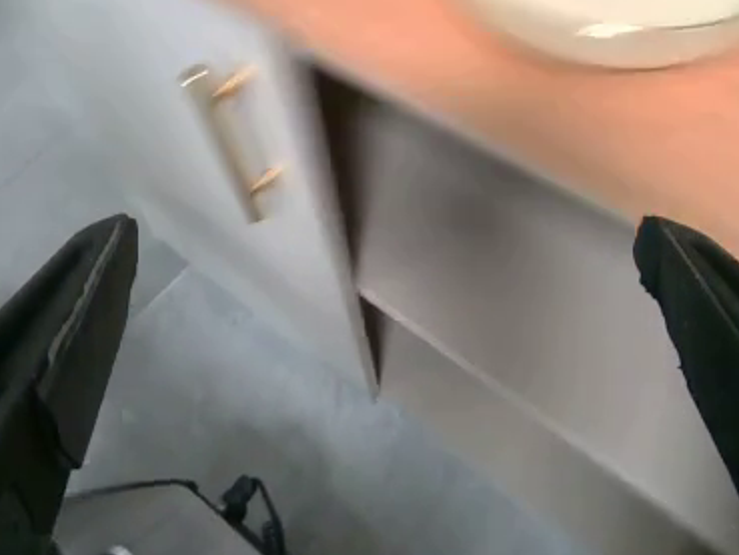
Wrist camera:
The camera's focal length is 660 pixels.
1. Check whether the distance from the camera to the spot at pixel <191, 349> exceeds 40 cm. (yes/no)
yes
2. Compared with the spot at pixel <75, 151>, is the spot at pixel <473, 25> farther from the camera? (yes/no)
no
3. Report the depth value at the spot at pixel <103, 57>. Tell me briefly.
Seen from the camera, the spot at pixel <103, 57> lies at a depth of 45.7 cm.
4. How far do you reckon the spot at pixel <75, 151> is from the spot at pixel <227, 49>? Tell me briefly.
The spot at pixel <75, 151> and the spot at pixel <227, 49> are 54.9 cm apart.
